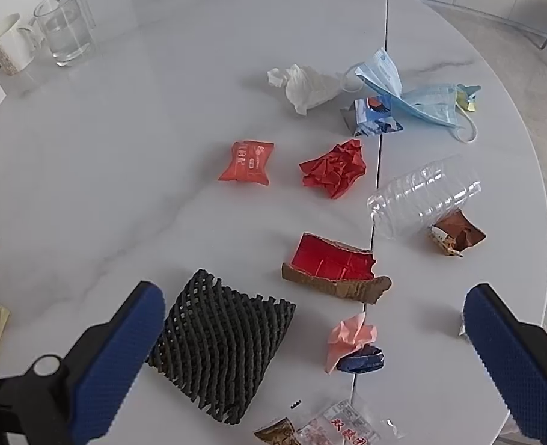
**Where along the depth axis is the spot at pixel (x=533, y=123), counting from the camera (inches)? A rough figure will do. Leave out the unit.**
56

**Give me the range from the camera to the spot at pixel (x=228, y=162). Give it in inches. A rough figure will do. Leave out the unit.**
18

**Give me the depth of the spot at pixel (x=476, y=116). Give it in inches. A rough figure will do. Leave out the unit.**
19

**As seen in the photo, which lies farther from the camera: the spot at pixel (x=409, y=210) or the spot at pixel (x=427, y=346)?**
spot at pixel (x=409, y=210)

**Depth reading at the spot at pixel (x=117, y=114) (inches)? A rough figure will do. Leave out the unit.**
20

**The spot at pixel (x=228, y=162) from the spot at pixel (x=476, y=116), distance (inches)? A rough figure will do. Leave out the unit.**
14

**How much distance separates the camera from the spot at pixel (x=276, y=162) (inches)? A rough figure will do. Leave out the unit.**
18

